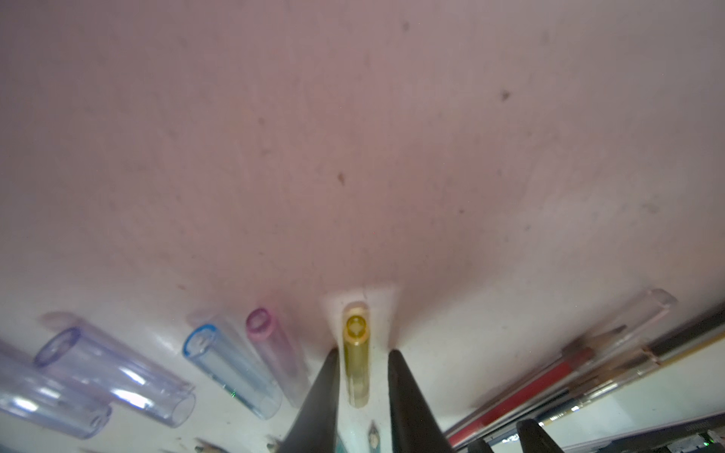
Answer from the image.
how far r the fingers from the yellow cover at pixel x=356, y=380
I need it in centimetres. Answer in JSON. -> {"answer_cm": 0.6}
